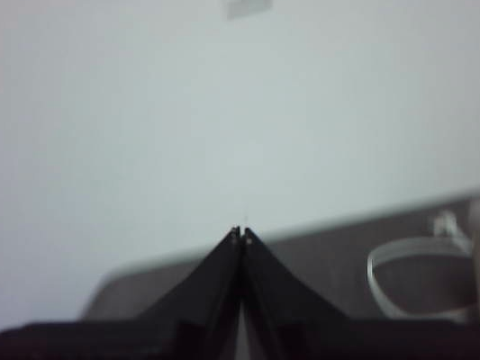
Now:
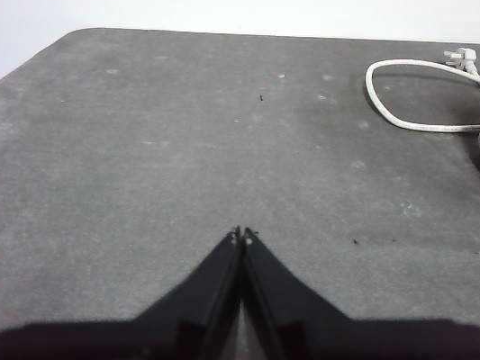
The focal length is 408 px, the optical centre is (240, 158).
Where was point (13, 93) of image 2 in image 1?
out of view
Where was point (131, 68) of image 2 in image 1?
hidden
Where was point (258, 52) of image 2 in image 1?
hidden
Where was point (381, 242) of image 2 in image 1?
out of view
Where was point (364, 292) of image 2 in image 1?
out of view
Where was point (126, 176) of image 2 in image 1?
out of view
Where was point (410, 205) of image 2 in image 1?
out of view
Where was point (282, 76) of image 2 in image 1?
hidden
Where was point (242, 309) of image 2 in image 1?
on the gripper
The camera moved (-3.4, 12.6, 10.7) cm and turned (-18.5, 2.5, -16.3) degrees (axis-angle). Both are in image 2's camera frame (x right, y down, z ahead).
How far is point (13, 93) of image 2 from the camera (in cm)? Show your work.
In image 1: out of view, so can't triangulate
Estimated depth: about 51.0 cm
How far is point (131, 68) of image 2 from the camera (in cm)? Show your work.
In image 1: hidden, so can't triangulate
Estimated depth: about 59.1 cm
